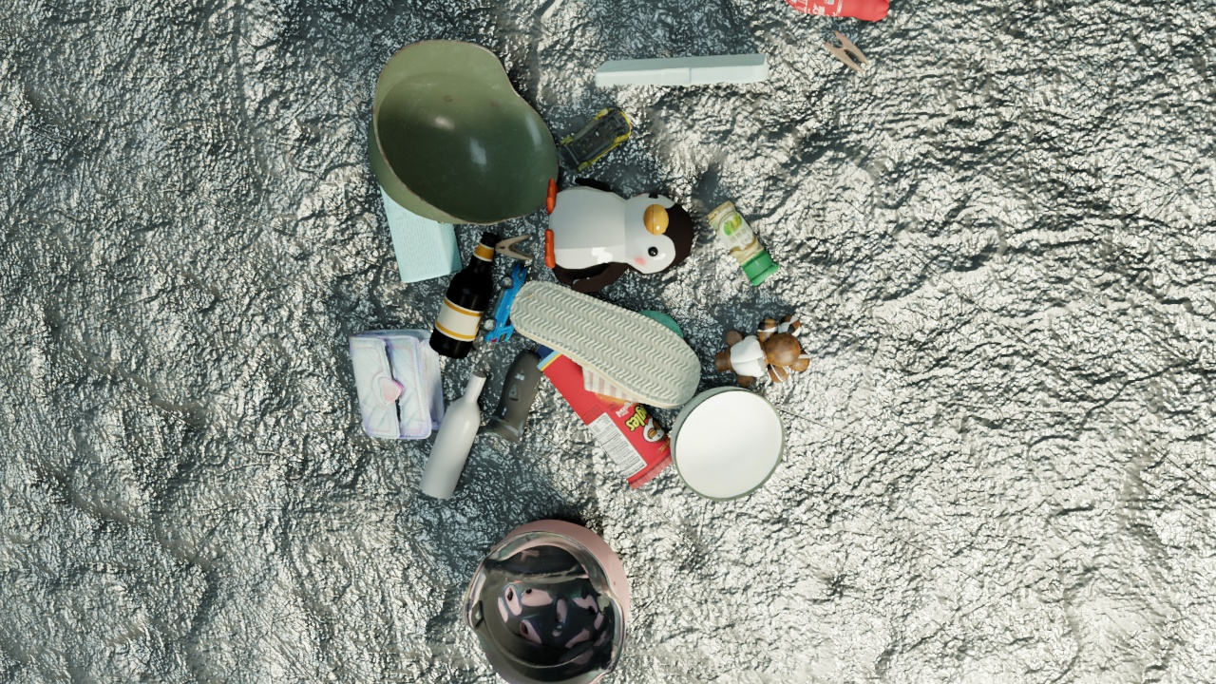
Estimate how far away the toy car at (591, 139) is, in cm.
114.7
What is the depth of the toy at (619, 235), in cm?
113.2
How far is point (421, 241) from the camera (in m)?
1.19
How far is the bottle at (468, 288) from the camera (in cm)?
122.1
